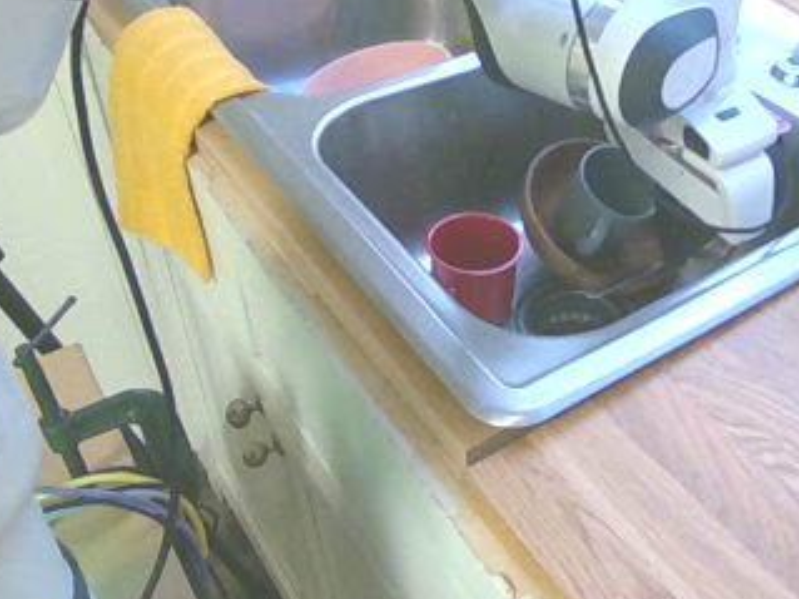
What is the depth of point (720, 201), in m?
0.81
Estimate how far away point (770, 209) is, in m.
0.81
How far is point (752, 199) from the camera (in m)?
0.79
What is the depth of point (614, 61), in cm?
68.3
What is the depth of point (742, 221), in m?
0.80
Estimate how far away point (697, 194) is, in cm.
83.8
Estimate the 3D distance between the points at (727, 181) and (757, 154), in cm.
3.4
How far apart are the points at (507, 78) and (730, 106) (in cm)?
18.2
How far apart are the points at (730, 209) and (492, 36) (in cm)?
23.6
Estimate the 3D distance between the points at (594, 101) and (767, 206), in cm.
19.2
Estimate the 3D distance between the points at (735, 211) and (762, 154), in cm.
5.2
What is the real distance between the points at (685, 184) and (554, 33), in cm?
21.1
